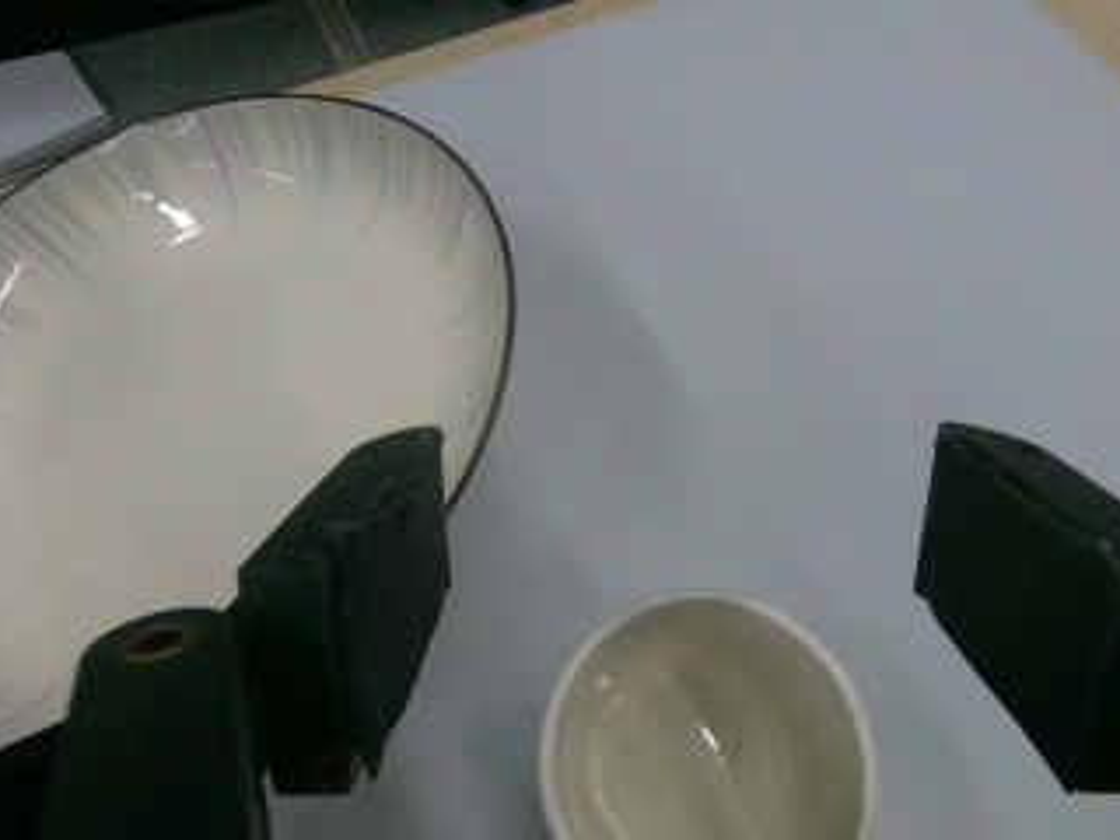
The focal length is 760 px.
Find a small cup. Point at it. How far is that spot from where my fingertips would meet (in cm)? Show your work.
Where the fingertips would meet: pixel (675, 465), depth ≈ 11.2 cm
Small cup: pixel (708, 726), depth ≈ 19.7 cm
Ahead = object depth − fingertip depth = 19.7 − 11.2 = 8.5 cm
Right of the fingertips ≈ 1.6 cm
Down from the fingertips ≈ 7.3 cm
Straight-line distance = √(ahead² + right² + down²) = √(8.5² + 1.6² + 7.3²) = 11.3 cm
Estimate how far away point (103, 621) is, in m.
0.204
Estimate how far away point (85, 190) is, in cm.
23.5
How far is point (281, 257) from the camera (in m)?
0.247
